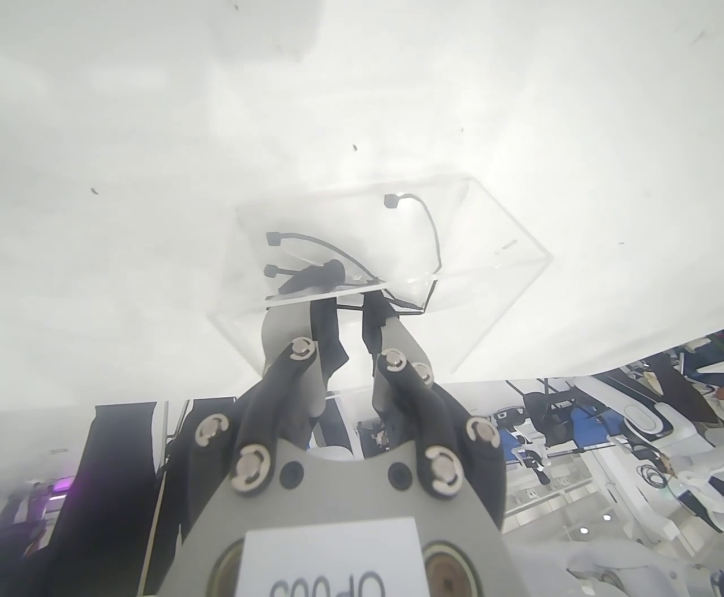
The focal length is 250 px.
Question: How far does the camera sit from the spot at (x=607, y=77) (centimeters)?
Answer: About 8 centimeters.

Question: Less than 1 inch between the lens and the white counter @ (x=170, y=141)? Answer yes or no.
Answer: No.

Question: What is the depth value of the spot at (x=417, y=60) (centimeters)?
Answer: About 6 centimeters.

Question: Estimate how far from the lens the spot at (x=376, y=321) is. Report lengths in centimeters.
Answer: About 11 centimeters.

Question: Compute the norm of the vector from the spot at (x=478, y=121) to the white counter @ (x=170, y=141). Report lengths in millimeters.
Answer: About 91 millimeters.

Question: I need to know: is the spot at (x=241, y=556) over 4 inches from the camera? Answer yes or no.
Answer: No.

